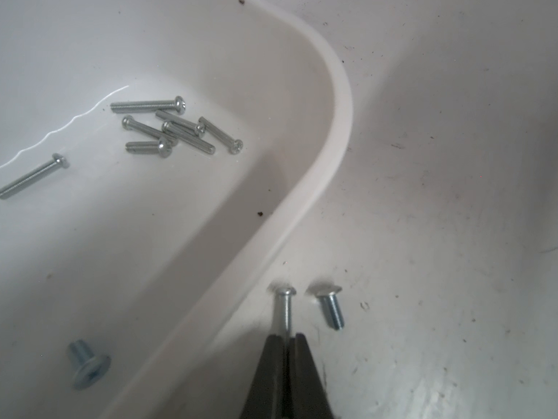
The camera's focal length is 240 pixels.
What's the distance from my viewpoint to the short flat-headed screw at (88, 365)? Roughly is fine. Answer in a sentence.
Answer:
Its depth is about 0.10 meters.
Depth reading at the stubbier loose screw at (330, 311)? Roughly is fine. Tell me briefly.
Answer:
About 0.10 meters from the camera.
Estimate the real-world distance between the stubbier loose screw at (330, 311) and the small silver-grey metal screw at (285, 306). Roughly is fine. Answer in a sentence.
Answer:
I get 0.02 meters.
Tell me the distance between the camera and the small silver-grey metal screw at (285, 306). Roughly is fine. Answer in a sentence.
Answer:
It's 0.10 meters away.
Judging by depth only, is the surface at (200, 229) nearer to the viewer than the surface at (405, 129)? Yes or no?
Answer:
yes
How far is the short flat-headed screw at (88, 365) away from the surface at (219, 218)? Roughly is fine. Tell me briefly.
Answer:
Looks like 0.07 meters.
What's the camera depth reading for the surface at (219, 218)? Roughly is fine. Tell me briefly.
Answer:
Approximately 0.12 meters.
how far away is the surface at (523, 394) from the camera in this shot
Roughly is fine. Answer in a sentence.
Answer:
The camera is 0.09 meters from the surface at (523, 394).
